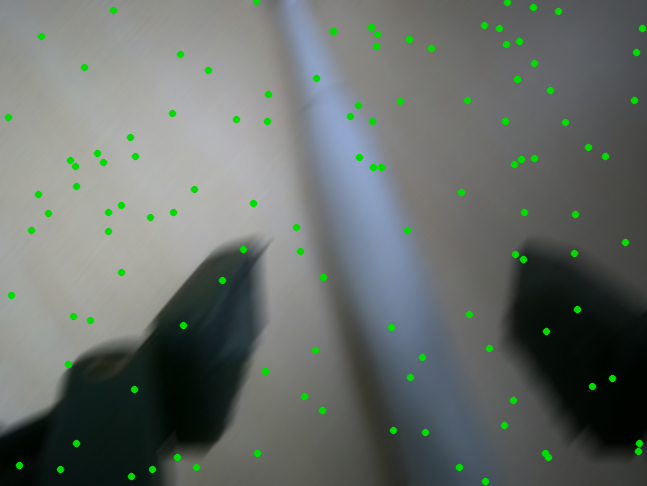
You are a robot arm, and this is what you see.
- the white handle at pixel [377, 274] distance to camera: 13.5 centimetres
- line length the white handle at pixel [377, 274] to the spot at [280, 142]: 6.5 centimetres
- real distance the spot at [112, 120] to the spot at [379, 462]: 14.8 centimetres
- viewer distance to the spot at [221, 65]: 17.4 centimetres
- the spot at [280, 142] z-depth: 16.6 centimetres
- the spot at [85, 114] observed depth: 16.0 centimetres
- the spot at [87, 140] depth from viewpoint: 15.7 centimetres
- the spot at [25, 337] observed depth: 13.5 centimetres
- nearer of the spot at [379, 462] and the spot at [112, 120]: the spot at [379, 462]
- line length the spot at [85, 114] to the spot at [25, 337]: 7.8 centimetres
